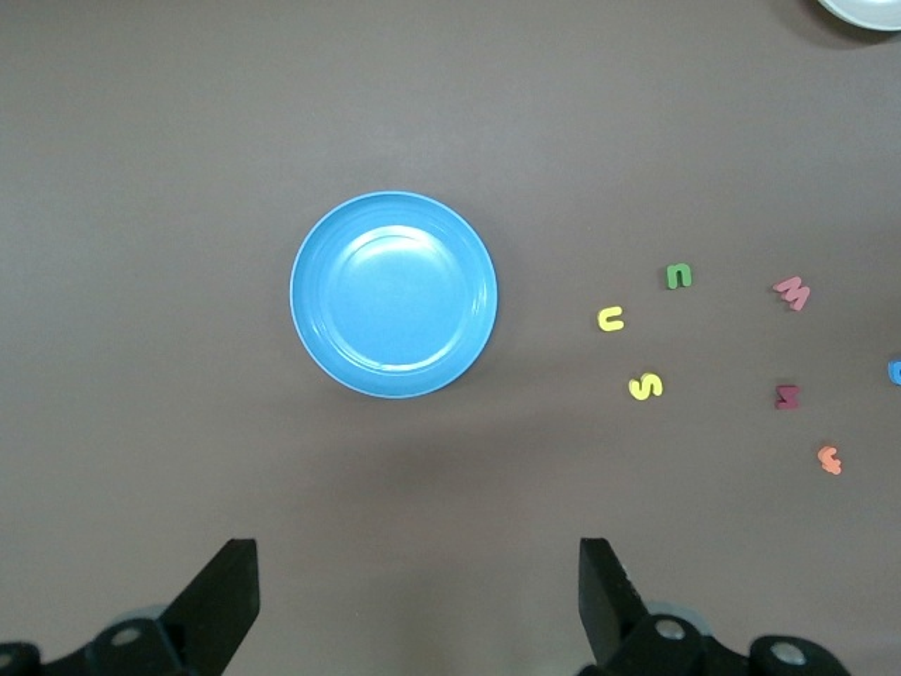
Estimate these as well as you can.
Input: Work out how much the end effector should move sideways and vertically to point at the blue plate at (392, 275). (Unit: inches)
Output: Left 2.0 inches and up 3.8 inches.
Input: How much more forward travel do the fingers need to be level with the blue plate? (Unit: inches)
Output: 15.0 inches.
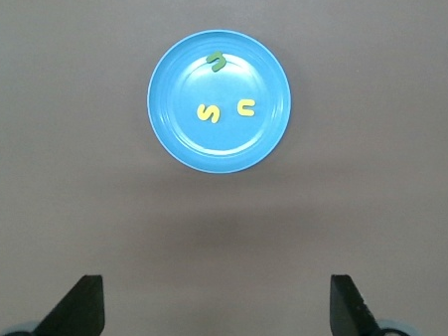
Input: Work out how much the end effector should move sideways and vertically to point at the blue plate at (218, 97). (Unit: inches)
Output: Left 1.0 inches and up 3.3 inches.
Input: How much more forward travel do the fingers need to be level with the blue plate? (Unit: inches)
Output: 15.4 inches.
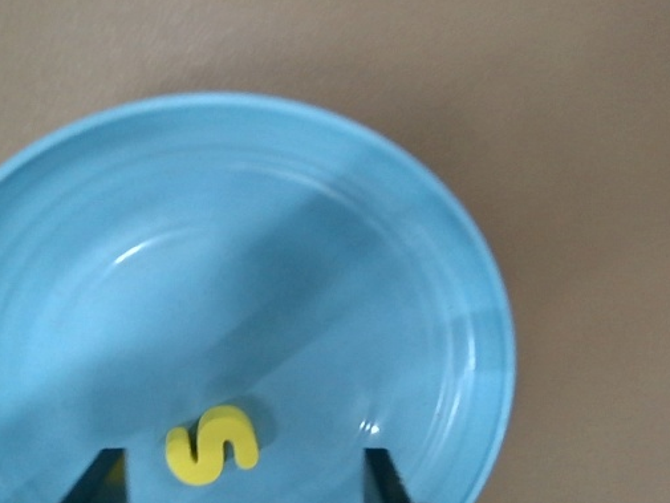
Input: Work out how much the end effector should move sideways and vertically to point at the blue plate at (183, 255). (Unit: inches)
Output: Left 0.8 inches and up 2.7 inches.
Input: How much more forward travel do the fingers need to be level with the blue plate? (Unit: inches)
Output: 0.4 inches.
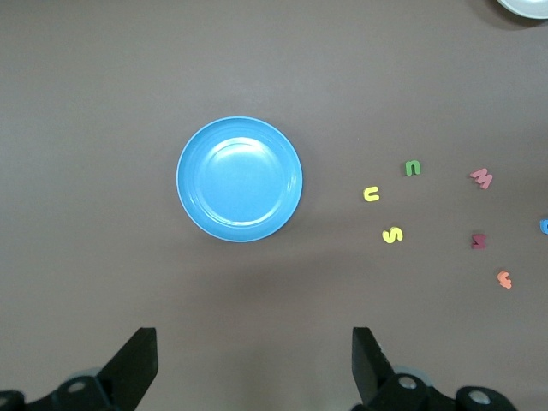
Input: Work out how much the end effector should move sideways and vertically to point at the blue plate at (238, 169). (Unit: inches)
Output: Left 2.0 inches and up 3.7 inches.
Input: How much more forward travel do the fingers need to be level with the blue plate? (Unit: inches)
Output: 15.0 inches.
